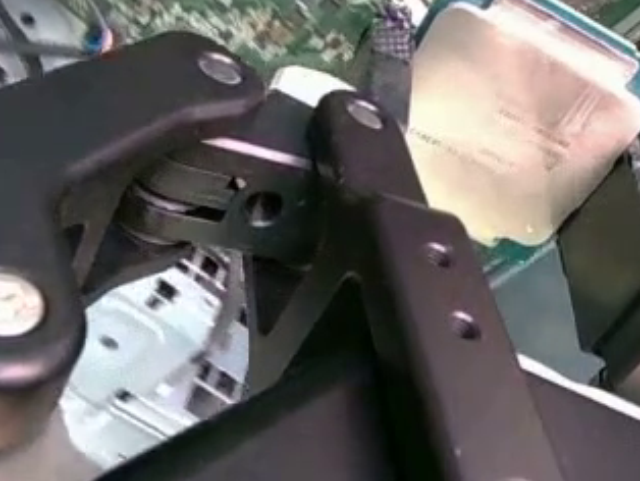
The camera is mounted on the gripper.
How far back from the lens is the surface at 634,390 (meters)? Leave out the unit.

0.112

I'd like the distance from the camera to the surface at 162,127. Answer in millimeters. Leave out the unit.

92

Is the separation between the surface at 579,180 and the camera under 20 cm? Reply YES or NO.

YES

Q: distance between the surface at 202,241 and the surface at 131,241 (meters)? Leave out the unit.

0.009

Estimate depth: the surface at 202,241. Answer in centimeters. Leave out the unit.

10.7

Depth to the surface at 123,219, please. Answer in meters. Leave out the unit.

0.104

